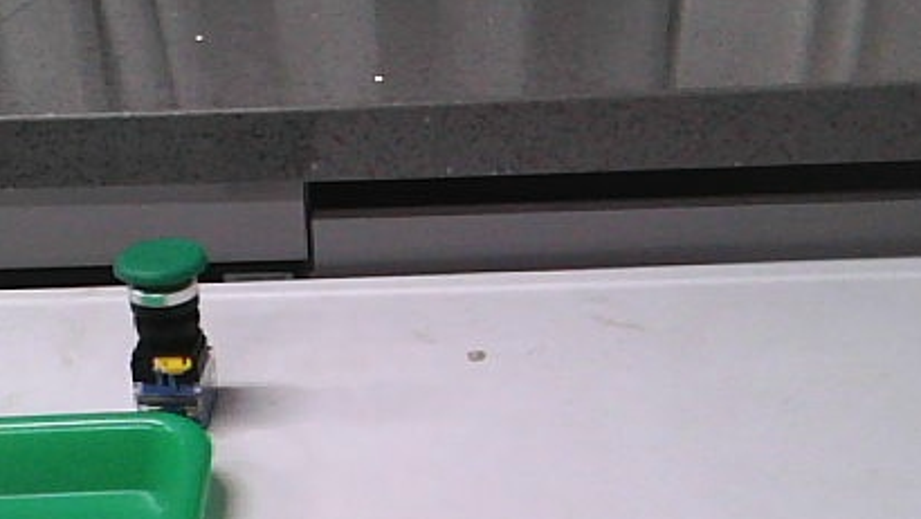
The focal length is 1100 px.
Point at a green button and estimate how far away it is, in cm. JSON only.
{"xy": [169, 261], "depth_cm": 45.1}
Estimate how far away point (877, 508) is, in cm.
40.8
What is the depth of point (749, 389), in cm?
48.4
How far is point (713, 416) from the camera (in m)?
0.47
